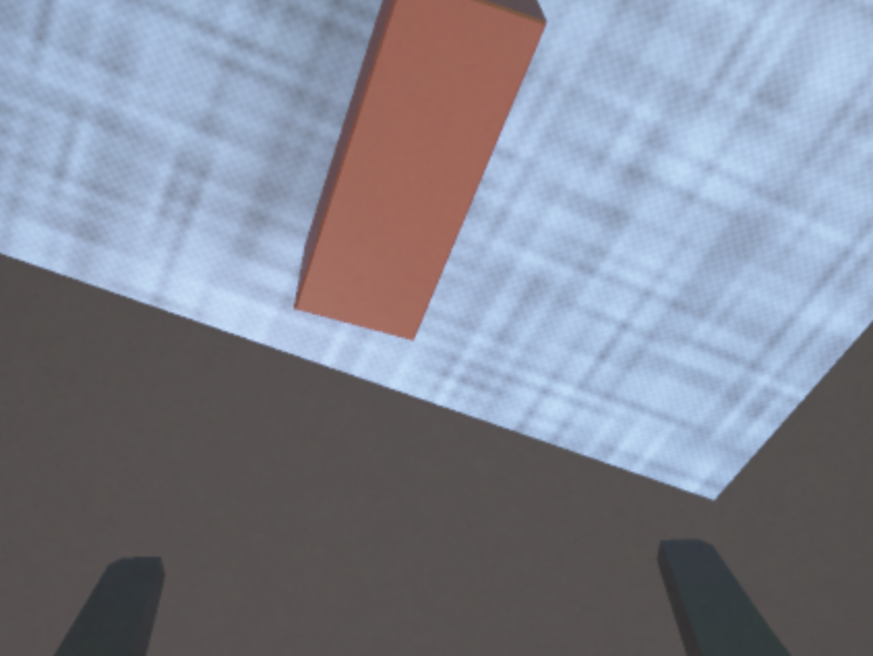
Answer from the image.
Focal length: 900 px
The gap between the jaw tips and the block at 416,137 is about 90mm.
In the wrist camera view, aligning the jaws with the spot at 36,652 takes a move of 126mm left and 184mm down.
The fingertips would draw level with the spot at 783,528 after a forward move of 119mm.
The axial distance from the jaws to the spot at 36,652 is 123mm.
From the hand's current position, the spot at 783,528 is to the right.
